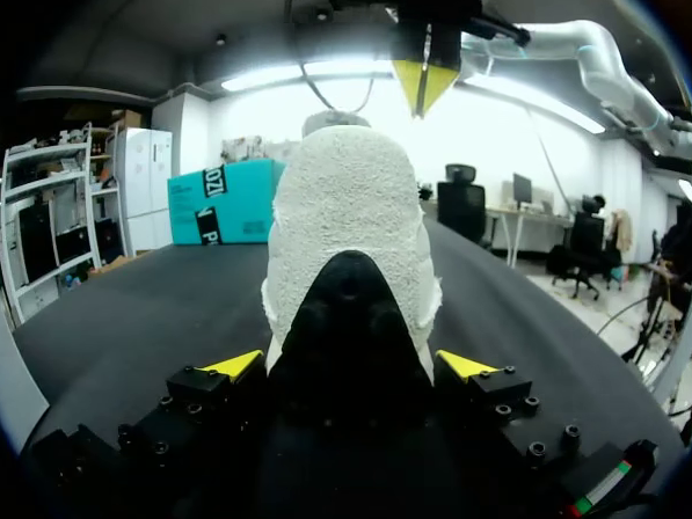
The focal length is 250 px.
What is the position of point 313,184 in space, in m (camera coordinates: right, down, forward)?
(-0.012, -0.027, 0.085)

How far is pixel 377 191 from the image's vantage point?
0.084 meters

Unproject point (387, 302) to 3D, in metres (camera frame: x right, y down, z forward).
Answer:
(0.013, 0.013, 0.074)

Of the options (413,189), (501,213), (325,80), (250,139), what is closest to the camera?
(413,189)

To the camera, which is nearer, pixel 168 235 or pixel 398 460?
pixel 398 460

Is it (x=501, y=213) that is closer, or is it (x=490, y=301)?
(x=490, y=301)

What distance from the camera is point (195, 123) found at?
8.818 ft

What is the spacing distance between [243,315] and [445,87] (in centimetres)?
22.6

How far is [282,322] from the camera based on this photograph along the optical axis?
86 mm

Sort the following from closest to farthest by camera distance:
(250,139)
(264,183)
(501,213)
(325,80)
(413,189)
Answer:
(413,189) < (264,183) < (501,213) < (325,80) < (250,139)

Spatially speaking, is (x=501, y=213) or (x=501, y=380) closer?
(x=501, y=380)

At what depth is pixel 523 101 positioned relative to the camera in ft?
7.835

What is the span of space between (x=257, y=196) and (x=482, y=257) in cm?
40.3

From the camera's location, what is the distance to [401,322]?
0.243ft

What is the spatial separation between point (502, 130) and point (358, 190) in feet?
12.492

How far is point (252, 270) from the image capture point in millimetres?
300

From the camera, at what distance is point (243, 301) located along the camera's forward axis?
21.1 cm

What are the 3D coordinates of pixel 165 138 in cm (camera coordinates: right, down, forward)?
(-238.7, -163.1, 228.2)

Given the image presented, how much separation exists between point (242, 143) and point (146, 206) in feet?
5.392

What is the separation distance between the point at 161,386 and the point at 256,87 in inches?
159.02

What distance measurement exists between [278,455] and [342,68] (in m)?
3.391

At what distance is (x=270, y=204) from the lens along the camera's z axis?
42.0 cm

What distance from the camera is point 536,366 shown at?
0.360ft
